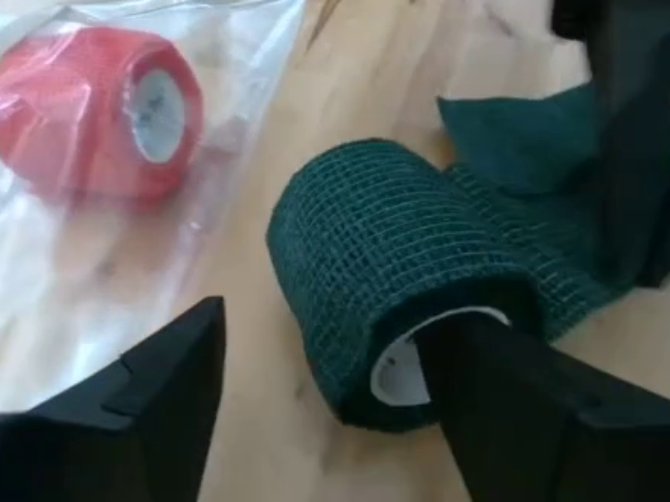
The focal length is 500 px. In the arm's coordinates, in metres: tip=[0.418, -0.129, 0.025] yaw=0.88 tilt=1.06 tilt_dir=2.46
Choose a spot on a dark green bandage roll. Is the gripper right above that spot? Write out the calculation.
Dark green bandage roll: at (393, 289)
Spot straight below the gripper: (318, 318)
Error right in the picture ≈ 0.014 m
Error up in the picture ≈ -0.004 m
Picture right, in the arm's axes = (cos(yaw), sin(yaw)) = (cos(0.88), sin(0.88)) = (0.637, 0.771)
Picture up, in the arm's axes = (-sin(yaw), cos(yaw)) = (-0.771, 0.637)
Move = error right * picture right + error up * picture up = 0.014 * (0.637, 0.771) + (-0.004) * (-0.771, 0.637) = (0.012, 0.008) m
New position = tip + move = (0.418, -0.129) + (0.012, 0.008) = (0.430, -0.121) m
Length of the move = sqrt(0.012^2 + 0.008^2) = 0.014 m
Lined up (within 0.02 m)? 0.014 < 0.02, so yes
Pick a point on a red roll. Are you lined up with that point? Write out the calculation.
Red roll: at (95, 114)
Spot straight below the gripper: (318, 318)
Error right in the picture ≈ -0.065 m
Error up in the picture ≈ 0.069 m
Picture right, in the arm's axes = (cos(yaw), sin(yaw)) = (cos(0.88), sin(0.88)) = (0.637, 0.771)
Picture up, in the arm's axes = (-sin(yaw), cos(yaw)) = (-0.771, 0.637)
Move = error right * picture right + error up * picture up = -0.065 * (0.637, 0.771) + 0.069 * (-0.771, 0.637) = (-0.095, -0.006) m
New position = tip + move = (0.418, -0.129) + (-0.095, -0.006) = (0.323, -0.135) m
Length of the move = sqrt((-0.095)^2 + (-0.006)^2) = 0.095 m
Lined up (within 0.02 m)? 0.095 >= 0.02, so no
